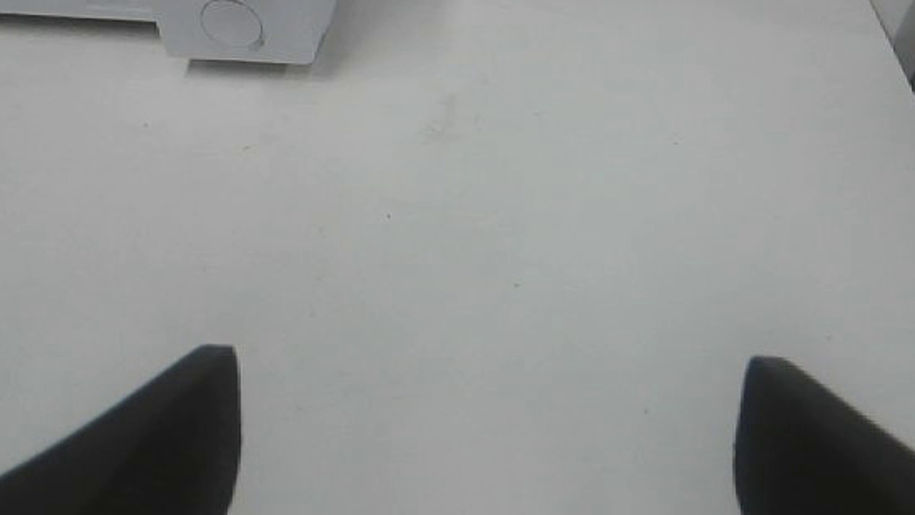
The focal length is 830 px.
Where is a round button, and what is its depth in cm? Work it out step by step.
Pixel: (229, 24)
Endpoints: (201, 23), (261, 23)
Span in the image = 261 - 201 = 60 px
Physical span ≈ 3.6 cm
Distance from the camera = focal length * physical span / span in the image = 830 * 3.6 / 60 = 49.8 cm
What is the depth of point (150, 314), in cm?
41.2
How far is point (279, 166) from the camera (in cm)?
48.1
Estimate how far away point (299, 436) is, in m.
0.372
